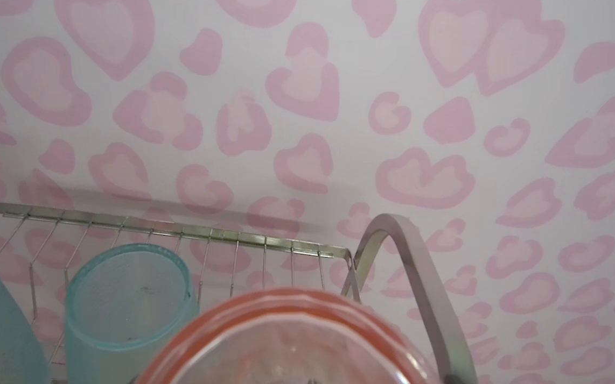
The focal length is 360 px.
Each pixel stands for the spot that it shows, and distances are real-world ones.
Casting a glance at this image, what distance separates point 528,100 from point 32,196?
1.597ft

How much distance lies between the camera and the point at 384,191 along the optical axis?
37.7 centimetres

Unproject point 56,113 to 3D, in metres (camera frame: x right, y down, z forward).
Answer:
(-0.225, -0.066, 0.313)

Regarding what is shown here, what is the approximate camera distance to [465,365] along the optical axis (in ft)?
0.55

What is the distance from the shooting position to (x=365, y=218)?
0.40 m

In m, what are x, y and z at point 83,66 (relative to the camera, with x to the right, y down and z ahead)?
(-0.187, -0.098, 0.293)

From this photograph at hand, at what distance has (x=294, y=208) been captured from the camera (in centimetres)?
38.4

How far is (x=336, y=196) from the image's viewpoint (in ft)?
1.24

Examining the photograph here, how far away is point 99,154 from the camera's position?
1.109 ft

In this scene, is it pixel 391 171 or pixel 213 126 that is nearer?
pixel 213 126

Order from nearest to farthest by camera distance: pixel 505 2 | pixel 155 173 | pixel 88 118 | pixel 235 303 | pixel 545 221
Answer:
pixel 235 303
pixel 505 2
pixel 88 118
pixel 155 173
pixel 545 221

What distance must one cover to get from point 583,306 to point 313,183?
39.7 centimetres

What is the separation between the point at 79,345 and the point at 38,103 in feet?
0.80

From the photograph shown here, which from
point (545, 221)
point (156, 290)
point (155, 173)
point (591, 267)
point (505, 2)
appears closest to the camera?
point (156, 290)

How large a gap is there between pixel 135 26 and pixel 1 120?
0.16 m

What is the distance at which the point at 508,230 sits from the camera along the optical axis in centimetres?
41.2

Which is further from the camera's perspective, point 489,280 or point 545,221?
point 489,280

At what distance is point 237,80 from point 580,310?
50.9cm

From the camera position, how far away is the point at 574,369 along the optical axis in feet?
1.84

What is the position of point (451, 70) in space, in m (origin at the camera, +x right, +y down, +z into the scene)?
(0.122, -0.097, 0.313)

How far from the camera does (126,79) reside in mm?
301

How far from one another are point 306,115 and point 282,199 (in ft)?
0.30

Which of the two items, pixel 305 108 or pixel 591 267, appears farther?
pixel 591 267
